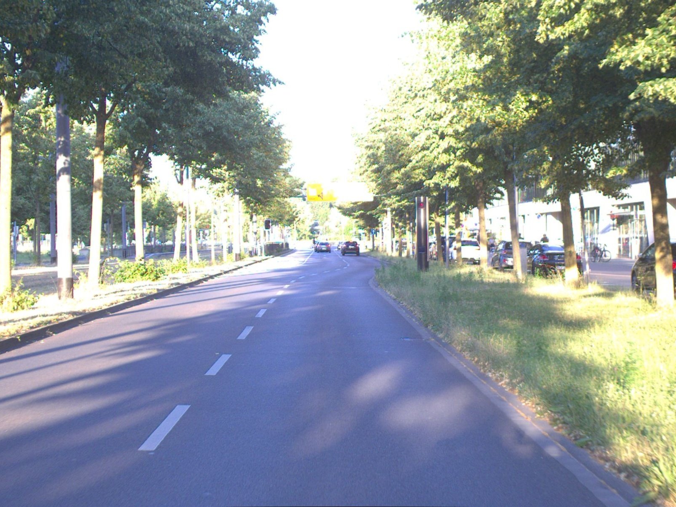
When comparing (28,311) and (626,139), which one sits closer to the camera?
(28,311)

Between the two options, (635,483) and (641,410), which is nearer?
(635,483)

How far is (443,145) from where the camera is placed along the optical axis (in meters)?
53.5

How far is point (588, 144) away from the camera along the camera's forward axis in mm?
28734

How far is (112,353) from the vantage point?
61.1 feet

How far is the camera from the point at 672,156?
2392 centimetres

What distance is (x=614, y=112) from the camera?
77.8ft

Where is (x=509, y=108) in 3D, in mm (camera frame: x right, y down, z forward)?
(2868, -2405, 24220)

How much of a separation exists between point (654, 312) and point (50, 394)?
49.0 ft

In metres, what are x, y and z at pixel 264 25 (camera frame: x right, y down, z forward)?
(-1.83, -5.61, 35.93)

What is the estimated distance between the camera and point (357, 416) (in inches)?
488

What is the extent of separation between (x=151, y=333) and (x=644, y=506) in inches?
576

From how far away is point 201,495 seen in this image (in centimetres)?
852

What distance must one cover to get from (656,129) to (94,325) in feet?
35.3

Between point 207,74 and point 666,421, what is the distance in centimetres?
2750

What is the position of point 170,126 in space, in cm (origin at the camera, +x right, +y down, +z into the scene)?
(-525, -395, 4524)

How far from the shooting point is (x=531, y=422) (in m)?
12.1

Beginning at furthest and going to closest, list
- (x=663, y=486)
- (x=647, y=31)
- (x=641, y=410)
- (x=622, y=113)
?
(x=622, y=113) → (x=647, y=31) → (x=641, y=410) → (x=663, y=486)

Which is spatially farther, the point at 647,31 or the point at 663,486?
the point at 647,31

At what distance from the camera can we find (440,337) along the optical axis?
22.4 m

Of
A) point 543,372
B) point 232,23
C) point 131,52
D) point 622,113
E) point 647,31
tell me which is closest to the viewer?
point 543,372

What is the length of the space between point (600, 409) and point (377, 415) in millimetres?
2451

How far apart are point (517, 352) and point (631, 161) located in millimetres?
8845
